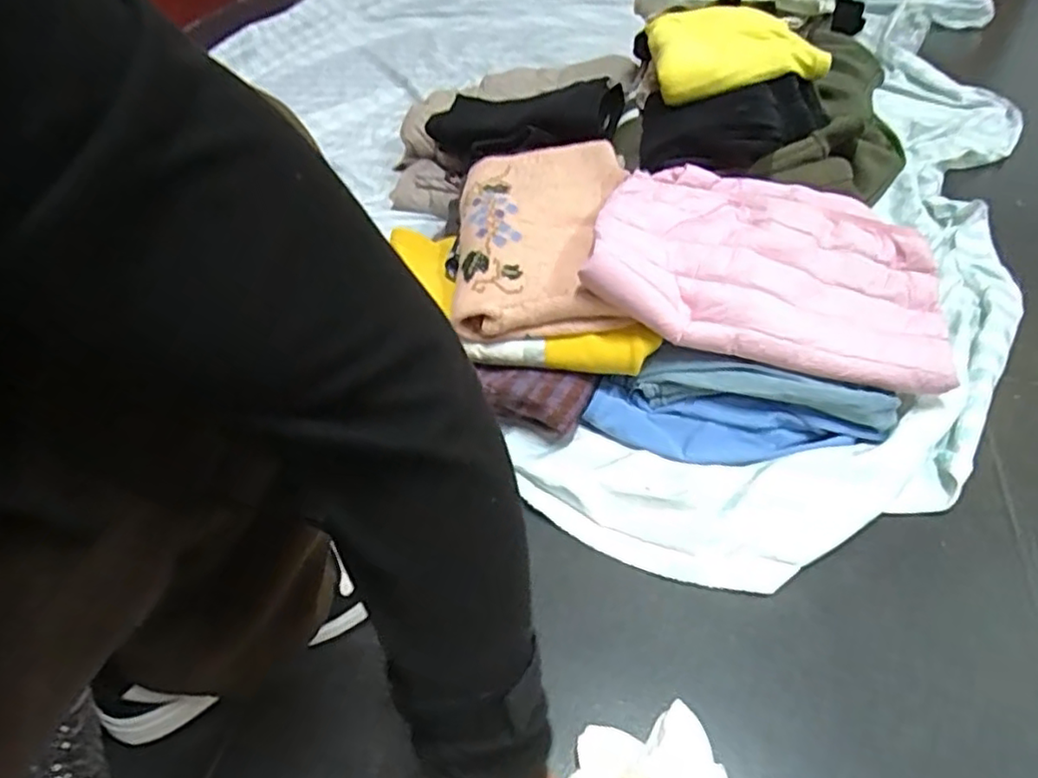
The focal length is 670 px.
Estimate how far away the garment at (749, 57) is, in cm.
85.4
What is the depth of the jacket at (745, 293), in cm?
69.5
